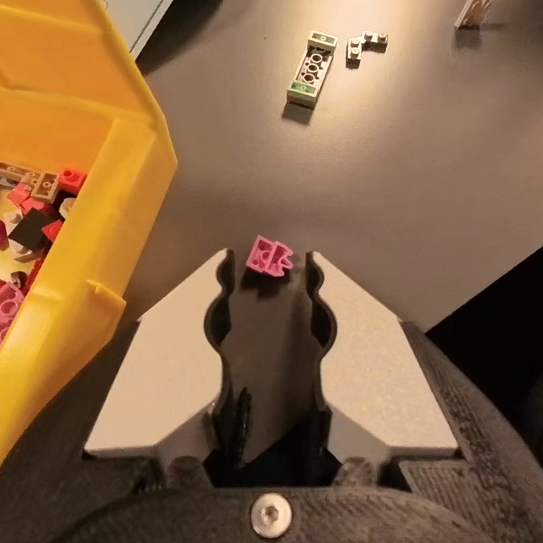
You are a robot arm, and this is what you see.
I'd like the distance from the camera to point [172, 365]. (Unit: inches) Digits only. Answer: 3.1
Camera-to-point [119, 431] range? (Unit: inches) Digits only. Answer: 2.5
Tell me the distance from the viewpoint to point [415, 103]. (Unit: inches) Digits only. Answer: 7.7
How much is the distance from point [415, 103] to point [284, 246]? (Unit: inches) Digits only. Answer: 4.8
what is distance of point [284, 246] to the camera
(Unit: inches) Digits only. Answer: 6.0
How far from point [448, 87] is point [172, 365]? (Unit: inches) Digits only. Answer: 8.6
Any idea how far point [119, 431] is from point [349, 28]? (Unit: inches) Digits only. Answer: 9.8
